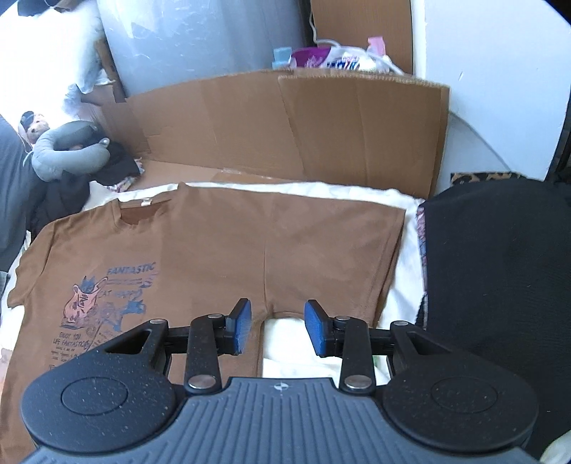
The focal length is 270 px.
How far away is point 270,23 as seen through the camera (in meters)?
0.441

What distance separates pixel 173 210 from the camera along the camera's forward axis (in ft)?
1.568

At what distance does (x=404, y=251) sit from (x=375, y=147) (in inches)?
6.36

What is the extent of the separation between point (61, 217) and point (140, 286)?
38.6 cm

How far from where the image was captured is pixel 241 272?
0.358m

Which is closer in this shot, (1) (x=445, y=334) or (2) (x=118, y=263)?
(1) (x=445, y=334)

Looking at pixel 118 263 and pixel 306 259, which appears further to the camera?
pixel 118 263

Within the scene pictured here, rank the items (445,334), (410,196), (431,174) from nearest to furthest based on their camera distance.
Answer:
(445,334)
(431,174)
(410,196)

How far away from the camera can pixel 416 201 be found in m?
0.363

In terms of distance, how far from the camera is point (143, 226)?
1.533 ft

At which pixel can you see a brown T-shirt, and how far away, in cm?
(221, 250), 39.2 cm

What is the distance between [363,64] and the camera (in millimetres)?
346

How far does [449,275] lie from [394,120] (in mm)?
223

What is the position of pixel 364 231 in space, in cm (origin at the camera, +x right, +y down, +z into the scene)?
(11.2, -1.4, 36.2)

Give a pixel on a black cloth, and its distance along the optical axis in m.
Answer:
(500, 268), 0.184 m

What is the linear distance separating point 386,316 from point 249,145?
0.410 metres

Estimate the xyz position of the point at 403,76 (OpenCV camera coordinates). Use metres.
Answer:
(0.161, -0.221, 0.281)

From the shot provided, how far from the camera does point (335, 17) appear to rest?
477 mm

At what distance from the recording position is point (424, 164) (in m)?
0.346

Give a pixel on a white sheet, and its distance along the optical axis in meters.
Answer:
[403, 286], 0.299 meters
